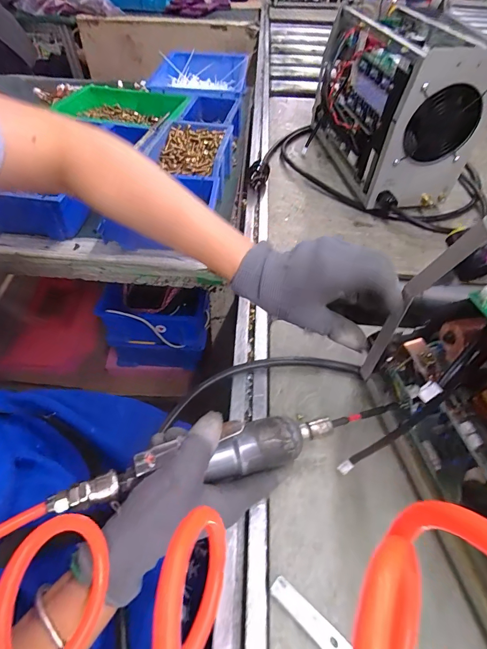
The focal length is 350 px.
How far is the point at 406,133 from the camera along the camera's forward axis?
0.515 m

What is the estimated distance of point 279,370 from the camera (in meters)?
0.409

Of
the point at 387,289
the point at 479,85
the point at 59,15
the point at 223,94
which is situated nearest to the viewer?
the point at 387,289

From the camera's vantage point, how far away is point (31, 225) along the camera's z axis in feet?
1.586

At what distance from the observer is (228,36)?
148.1 cm

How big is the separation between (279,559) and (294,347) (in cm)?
21.6

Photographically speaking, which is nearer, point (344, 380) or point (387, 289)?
point (387, 289)

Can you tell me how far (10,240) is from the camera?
19.29 inches

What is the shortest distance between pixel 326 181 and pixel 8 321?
0.761m

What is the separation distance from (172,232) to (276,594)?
31.8 centimetres

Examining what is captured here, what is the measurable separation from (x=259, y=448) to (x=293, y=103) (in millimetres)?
975

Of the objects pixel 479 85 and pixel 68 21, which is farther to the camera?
pixel 68 21

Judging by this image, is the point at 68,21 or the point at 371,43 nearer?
the point at 371,43

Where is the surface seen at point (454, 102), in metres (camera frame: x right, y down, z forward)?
(0.302, -0.321, 0.485)

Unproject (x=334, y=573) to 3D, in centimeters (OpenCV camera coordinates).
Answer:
(7.5, 20.5, 29.9)

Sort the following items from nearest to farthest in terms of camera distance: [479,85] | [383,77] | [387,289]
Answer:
[387,289], [479,85], [383,77]

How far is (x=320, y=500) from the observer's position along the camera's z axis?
33.4 centimetres

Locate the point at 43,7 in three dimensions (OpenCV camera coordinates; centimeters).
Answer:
(-89.2, -142.0, 145.0)

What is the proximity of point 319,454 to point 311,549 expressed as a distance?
0.266 ft

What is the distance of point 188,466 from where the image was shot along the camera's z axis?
0.252m

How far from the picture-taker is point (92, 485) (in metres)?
0.273

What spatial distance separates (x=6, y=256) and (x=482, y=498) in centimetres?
60.3

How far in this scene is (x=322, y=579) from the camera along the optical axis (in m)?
0.297
